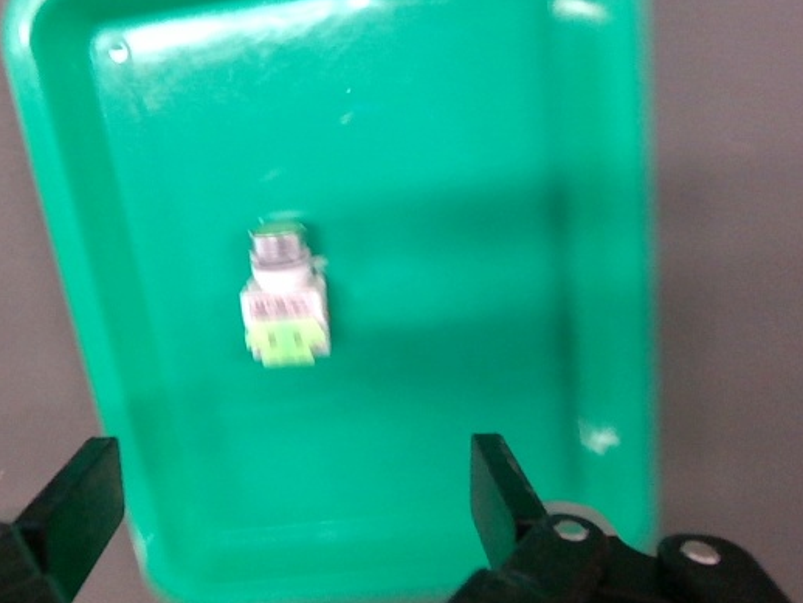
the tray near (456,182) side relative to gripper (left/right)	Right.
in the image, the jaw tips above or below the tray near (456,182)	Below.
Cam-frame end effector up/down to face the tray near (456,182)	Up.
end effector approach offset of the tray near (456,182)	128 mm.
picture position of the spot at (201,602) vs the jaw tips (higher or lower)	Lower.
